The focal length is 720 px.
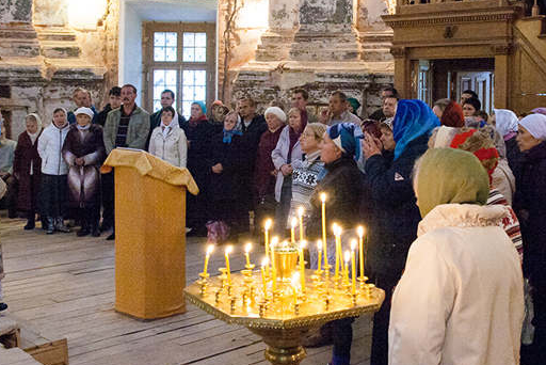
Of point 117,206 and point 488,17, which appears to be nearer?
point 117,206

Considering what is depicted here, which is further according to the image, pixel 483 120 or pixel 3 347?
pixel 483 120

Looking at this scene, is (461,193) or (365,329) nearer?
(461,193)

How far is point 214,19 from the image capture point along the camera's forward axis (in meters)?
11.2

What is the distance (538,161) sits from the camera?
3.74 metres

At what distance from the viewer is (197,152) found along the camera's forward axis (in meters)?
8.07

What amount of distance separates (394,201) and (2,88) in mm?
8000

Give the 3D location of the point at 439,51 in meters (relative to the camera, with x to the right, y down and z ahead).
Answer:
(1.85, -1.45, 7.76)

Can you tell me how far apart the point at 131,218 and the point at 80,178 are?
3342mm

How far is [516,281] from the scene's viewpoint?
233 cm

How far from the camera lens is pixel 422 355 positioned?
7.24 ft

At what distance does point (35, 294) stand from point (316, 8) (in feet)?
19.5

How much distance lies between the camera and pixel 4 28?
1023 cm

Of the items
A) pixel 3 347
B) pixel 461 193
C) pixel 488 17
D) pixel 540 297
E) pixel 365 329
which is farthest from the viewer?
pixel 488 17

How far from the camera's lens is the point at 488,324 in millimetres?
2264

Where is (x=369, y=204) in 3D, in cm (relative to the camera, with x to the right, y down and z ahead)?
(57, 13, 423)

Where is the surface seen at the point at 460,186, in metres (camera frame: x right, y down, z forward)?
(0.61, 0.01, 2.31)

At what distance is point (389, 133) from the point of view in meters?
4.19

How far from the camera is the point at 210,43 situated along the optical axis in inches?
443

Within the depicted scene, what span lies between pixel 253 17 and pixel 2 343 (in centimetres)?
713

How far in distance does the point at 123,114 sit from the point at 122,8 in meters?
2.99

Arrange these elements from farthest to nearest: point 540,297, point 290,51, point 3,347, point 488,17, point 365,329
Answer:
point 290,51
point 488,17
point 365,329
point 3,347
point 540,297

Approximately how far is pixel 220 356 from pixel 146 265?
91cm
